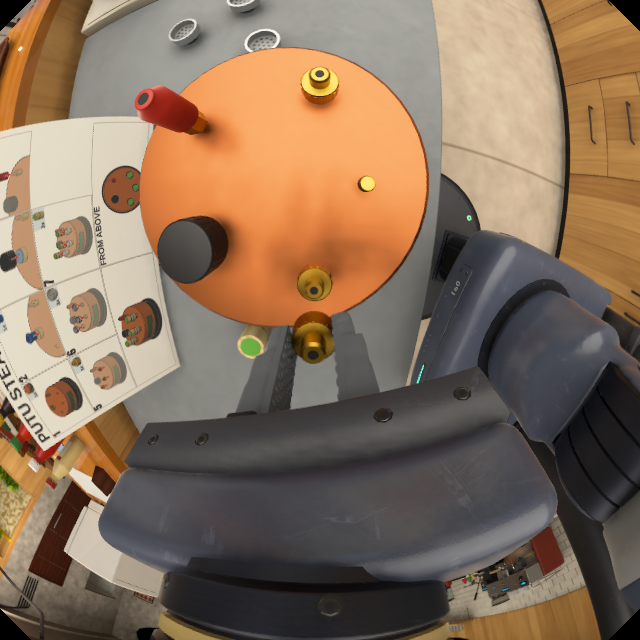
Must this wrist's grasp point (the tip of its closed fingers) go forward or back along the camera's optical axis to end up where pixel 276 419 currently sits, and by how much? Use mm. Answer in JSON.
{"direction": "back", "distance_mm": 90}

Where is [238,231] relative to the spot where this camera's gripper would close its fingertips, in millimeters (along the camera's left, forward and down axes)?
(59, 30, -76)

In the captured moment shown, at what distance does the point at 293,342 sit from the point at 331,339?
22 millimetres

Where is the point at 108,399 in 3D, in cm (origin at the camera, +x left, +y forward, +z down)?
(33.0, 29.8, 12.4)

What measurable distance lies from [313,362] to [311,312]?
0.03 meters

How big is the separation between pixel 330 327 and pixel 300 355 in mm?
24

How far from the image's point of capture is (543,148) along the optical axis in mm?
782

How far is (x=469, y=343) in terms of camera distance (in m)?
0.24

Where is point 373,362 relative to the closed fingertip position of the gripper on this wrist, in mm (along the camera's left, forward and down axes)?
(-92, 263, 62)

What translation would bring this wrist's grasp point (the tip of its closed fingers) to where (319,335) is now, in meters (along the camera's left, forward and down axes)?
(-0.003, -0.014, 0.000)

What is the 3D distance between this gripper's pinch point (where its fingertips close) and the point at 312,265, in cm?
5.8

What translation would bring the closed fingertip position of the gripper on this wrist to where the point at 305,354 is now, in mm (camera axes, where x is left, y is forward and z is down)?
(4, -20, 10)

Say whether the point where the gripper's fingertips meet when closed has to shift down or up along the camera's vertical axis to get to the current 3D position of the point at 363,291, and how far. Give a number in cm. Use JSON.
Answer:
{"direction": "up", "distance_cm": 3.1}

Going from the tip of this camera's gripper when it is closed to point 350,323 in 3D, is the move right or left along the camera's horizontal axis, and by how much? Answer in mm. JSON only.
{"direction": "right", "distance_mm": 20}

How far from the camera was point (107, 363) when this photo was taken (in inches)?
11.49

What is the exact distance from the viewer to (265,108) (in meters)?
0.14

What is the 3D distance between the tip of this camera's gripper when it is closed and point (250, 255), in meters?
0.09

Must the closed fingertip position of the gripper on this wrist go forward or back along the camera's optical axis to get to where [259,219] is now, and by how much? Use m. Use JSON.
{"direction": "forward", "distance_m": 0.026}

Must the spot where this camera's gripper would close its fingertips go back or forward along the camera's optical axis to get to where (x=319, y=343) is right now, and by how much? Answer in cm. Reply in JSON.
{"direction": "back", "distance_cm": 2.1}

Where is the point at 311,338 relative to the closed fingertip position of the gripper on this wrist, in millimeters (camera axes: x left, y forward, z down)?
(1, -18, 2)
